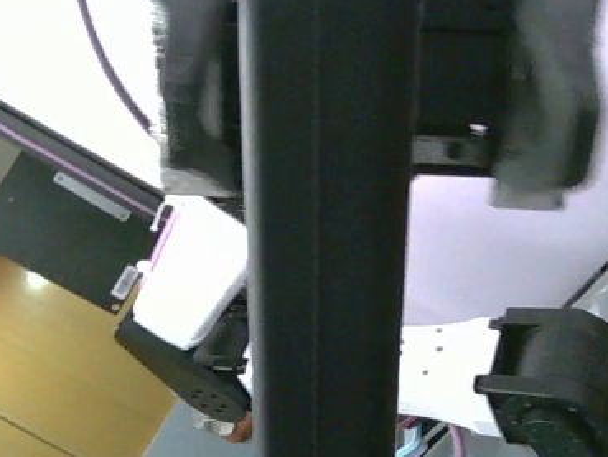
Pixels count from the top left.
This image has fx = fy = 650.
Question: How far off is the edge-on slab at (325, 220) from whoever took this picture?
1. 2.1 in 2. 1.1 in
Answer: 1.

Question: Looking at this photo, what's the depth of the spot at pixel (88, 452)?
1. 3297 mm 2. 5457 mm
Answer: 1.

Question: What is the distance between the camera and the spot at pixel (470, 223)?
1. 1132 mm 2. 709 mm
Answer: 2.

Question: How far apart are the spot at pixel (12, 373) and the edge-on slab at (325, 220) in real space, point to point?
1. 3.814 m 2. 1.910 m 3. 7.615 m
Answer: 1.

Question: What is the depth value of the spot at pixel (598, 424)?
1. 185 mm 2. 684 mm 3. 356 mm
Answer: 3.

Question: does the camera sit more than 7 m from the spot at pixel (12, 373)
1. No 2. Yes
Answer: 1.

